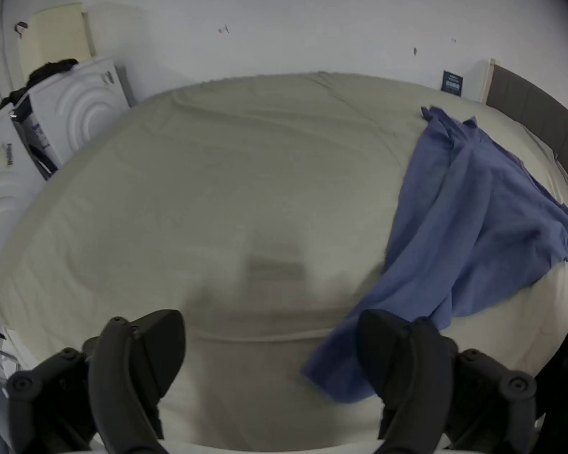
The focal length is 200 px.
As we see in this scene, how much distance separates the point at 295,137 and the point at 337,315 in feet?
0.84

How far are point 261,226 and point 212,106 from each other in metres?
0.42

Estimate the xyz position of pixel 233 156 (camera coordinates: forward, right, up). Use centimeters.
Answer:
(26.6, -6.9, 9.7)

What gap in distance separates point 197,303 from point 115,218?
0.586 ft

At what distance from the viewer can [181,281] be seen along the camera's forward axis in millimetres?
155

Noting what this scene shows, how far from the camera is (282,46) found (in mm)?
716

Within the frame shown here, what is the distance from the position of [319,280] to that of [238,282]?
6.4cm

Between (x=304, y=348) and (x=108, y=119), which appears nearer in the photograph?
(x=304, y=348)

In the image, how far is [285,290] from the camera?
0.15 metres

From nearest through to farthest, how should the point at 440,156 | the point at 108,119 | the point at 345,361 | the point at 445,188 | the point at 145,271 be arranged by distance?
1. the point at 345,361
2. the point at 145,271
3. the point at 445,188
4. the point at 440,156
5. the point at 108,119

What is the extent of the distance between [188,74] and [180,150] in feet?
2.94

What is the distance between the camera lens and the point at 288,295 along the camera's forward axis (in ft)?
0.48

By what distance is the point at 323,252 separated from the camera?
169 mm

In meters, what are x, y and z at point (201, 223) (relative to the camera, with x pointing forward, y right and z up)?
(0.195, -0.083, 0.003)

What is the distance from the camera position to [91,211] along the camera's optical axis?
21.7 centimetres

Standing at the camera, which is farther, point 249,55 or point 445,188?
point 249,55

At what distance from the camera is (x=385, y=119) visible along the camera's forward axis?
34.8 cm

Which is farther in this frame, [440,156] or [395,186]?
[440,156]

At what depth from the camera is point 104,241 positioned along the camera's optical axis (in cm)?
18.3

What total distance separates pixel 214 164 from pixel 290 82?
20.55 inches

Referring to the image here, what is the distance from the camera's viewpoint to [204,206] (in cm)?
20.8

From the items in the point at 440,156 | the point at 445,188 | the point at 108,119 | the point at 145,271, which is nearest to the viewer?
the point at 145,271

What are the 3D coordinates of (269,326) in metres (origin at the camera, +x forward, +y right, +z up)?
(0.133, -0.009, -0.070)
